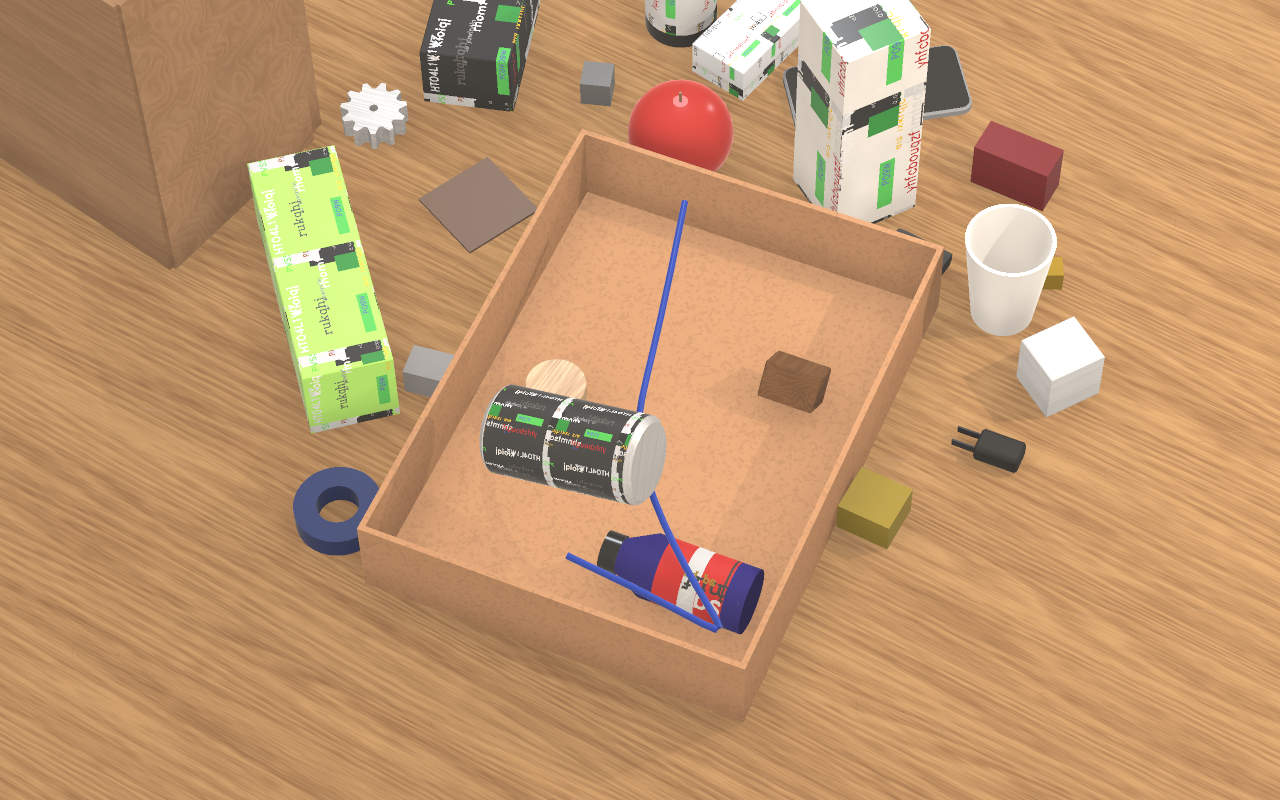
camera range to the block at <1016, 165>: 2.61 m
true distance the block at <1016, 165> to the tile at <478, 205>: 0.43 m
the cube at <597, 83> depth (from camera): 2.68 m
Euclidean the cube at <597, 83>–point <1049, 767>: 0.69 m
